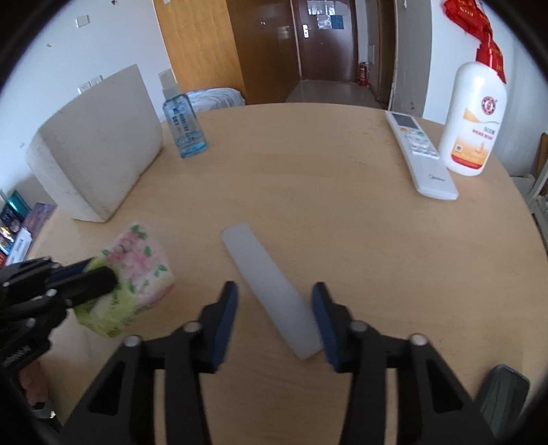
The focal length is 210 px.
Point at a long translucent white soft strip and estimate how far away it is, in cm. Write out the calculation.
Location: (278, 297)
Endpoints: (258, 299), (287, 280)
Size in pixels = √((287 − 258)² + (299 − 280)²) = 35 px
Physical size ≈ 2.1 cm
Distance from the camera = focal length × physical size ÷ size in pixels = 210 × 2.1 ÷ 35 = 12.6 cm
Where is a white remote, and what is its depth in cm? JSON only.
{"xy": [431, 176], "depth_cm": 15.2}
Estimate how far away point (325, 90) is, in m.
2.505
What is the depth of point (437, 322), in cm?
9.9
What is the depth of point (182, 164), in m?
0.252
